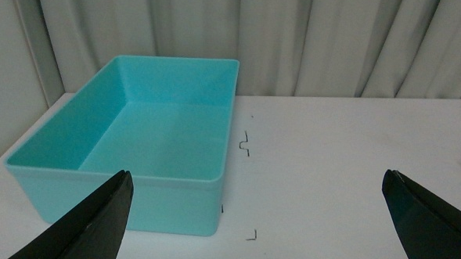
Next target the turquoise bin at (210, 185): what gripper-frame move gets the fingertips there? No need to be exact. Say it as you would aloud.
two centimetres to the left, fifteen centimetres down and fifteen centimetres forward

